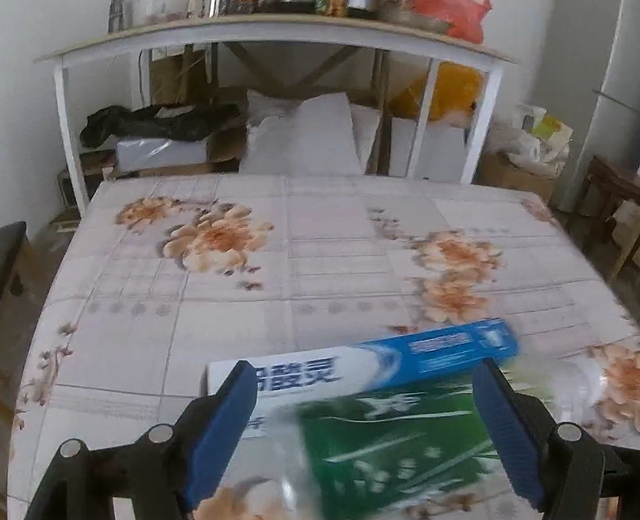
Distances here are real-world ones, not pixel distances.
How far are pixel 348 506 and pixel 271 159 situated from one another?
112.8cm

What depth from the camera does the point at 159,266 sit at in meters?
0.324

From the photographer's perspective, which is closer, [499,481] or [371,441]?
[371,441]

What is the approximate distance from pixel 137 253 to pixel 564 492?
0.388 m

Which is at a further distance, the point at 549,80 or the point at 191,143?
the point at 549,80

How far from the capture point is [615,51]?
974 mm

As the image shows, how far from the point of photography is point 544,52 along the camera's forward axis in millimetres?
1516

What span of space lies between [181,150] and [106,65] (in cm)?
72.9

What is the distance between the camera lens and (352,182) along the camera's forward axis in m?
0.499

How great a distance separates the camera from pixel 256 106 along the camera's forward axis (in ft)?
3.916

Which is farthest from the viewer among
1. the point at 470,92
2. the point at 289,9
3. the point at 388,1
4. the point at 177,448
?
the point at 470,92

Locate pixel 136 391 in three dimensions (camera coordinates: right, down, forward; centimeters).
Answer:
(-13.5, 9.0, 21.0)

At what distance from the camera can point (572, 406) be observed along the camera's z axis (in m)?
0.157

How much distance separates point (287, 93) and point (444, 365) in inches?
59.99

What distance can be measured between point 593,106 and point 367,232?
170.7 cm

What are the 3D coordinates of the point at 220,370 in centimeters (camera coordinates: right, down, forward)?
(-5.7, 6.1, 18.1)

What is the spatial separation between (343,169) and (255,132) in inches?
16.24

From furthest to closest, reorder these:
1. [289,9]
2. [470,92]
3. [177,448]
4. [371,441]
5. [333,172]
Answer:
[470,92], [333,172], [289,9], [371,441], [177,448]

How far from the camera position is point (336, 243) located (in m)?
0.371

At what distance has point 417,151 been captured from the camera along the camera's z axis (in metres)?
1.285

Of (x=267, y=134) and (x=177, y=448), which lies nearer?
(x=177, y=448)

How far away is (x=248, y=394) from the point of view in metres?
0.103

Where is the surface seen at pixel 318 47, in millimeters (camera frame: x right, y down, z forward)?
(-45, -1109, 1562)
